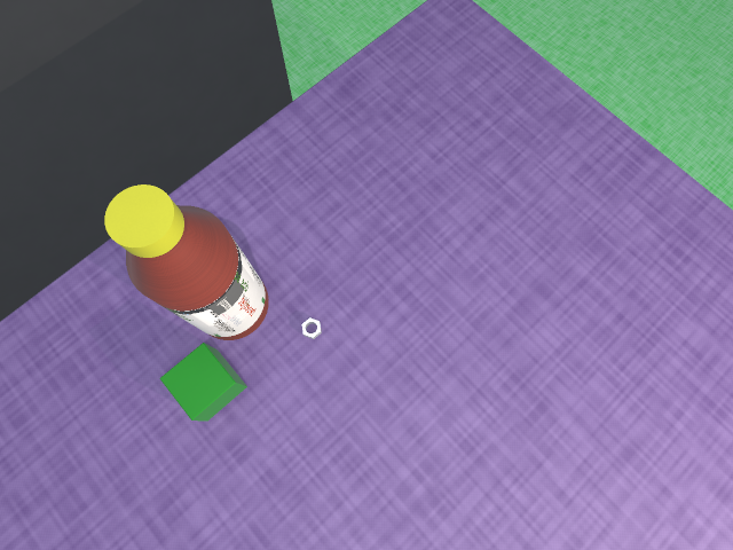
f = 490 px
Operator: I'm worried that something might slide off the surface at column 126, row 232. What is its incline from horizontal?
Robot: 0°
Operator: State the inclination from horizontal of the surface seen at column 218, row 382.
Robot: 0°
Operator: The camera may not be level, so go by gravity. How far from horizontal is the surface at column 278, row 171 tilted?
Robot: 0°
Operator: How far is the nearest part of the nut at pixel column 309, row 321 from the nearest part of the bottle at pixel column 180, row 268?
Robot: 2.9 centimeters
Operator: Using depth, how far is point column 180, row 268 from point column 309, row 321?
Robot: 13.4 centimeters
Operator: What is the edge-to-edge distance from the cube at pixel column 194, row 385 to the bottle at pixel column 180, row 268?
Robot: 0.8 centimeters
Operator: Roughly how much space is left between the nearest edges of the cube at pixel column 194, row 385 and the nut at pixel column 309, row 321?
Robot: 5.3 centimeters
